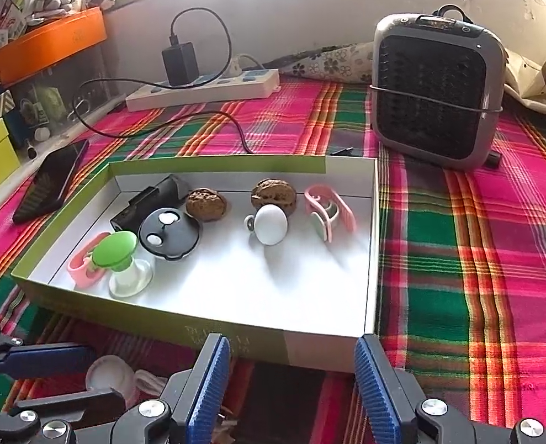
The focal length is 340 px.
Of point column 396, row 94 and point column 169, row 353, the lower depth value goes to point column 169, row 353.
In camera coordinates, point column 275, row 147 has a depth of 33.7 cm.
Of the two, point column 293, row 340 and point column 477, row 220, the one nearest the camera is point column 293, row 340.
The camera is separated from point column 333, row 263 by 20.7 cm.
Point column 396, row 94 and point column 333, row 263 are 16.4 cm apart.
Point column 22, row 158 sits 49.7 cm from the camera.
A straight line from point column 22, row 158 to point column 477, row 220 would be 68.7 cm long.
